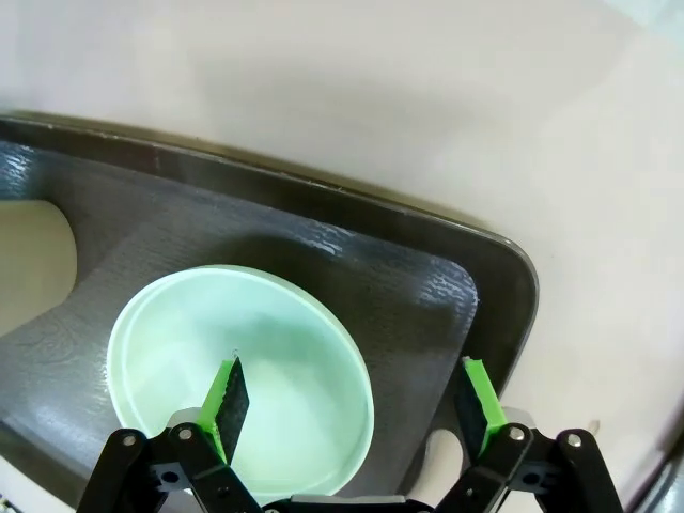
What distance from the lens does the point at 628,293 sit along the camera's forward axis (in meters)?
0.176

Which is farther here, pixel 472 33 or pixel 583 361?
pixel 583 361

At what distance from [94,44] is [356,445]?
0.839 ft

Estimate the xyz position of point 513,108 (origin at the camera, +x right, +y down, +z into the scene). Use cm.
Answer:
(7.9, -7.4, 16.3)

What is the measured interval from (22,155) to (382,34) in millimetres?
228

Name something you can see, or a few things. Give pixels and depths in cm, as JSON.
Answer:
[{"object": "mint green bowl", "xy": [283, 331], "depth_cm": 15.7}]

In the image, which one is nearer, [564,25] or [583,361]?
[564,25]

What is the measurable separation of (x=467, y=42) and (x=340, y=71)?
2.49 inches

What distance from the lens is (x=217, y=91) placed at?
0.170 metres

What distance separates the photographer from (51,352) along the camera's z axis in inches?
8.07

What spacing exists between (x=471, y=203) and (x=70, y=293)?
0.233m

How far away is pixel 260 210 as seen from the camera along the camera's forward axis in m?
0.177

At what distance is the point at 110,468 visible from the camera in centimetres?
7.9

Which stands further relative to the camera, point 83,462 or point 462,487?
point 83,462

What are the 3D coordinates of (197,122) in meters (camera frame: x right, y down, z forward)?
(-0.074, -0.070, 0.173)

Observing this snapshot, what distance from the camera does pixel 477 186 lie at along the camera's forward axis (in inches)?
6.75

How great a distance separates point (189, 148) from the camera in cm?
15.9

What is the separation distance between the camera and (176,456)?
89mm
